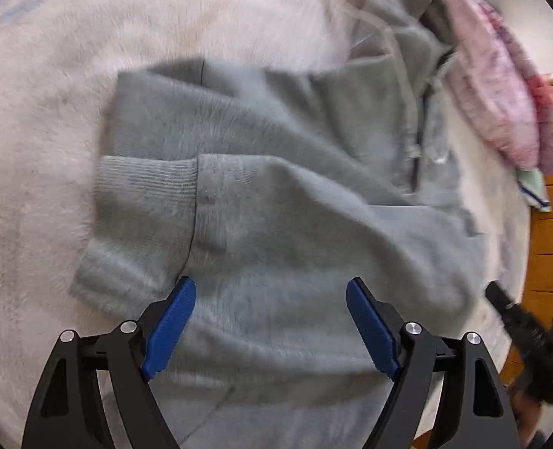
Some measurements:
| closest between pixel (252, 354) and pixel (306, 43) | pixel (252, 354) |
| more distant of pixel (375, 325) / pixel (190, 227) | pixel (190, 227) |
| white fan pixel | No white fan visible. |
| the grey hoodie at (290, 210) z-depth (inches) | 4.9 |
